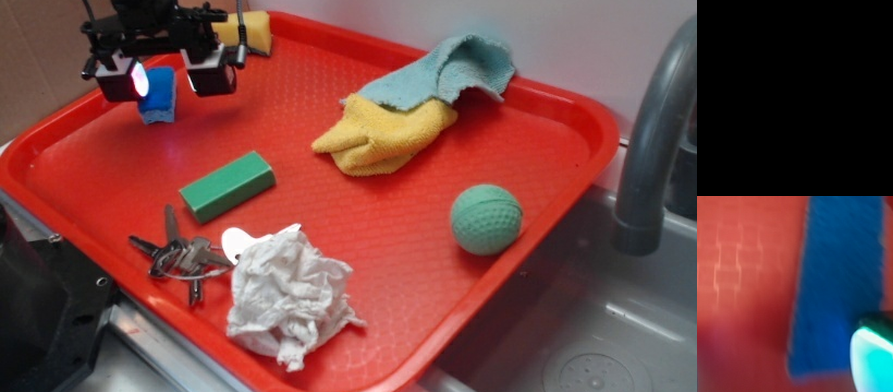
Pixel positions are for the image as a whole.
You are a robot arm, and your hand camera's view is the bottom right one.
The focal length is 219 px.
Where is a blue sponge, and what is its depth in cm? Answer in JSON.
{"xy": [842, 266], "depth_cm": 10.3}
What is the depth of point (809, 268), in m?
0.103
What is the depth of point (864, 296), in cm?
10.2
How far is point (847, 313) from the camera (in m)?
0.100
